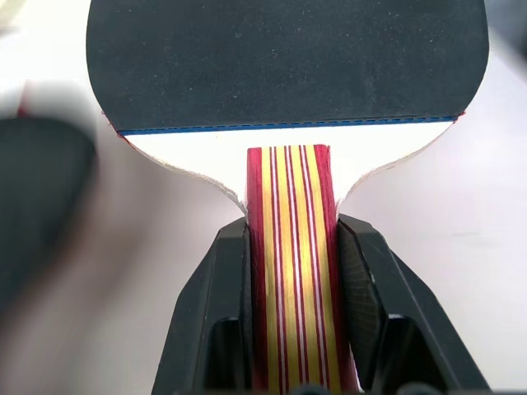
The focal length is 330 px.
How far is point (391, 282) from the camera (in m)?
0.065
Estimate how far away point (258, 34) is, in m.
0.116
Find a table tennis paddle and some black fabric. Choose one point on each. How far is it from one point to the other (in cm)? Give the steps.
Table tennis paddle: at (277, 100), depth ≈ 11.0 cm
Black fabric: at (173, 63), depth ≈ 11.3 cm
Offset in the image plane ≈ 3.9 cm
Depth offset = 11.3 - 11.0 = 0.3 cm
Total distance = √(offset in the image plane² + depth offset²) = √(3.9² + 0.3²) = 3.9 cm
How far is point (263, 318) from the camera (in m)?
0.078
